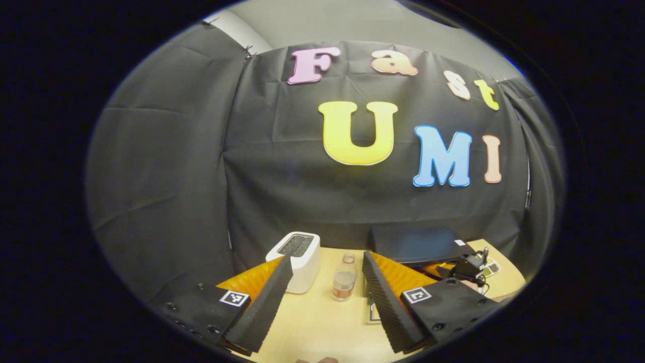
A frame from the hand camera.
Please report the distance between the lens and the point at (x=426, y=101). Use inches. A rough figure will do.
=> I'd estimate 23 in.
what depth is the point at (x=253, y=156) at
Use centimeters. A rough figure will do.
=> That's 71 cm.
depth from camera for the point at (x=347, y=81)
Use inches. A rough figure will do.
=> Its depth is about 25 in.
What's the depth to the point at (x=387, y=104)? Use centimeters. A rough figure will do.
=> Around 62 cm.
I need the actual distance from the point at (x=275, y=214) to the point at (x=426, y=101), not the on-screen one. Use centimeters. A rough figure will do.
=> About 100 cm apart.
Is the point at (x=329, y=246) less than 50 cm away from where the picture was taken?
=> No
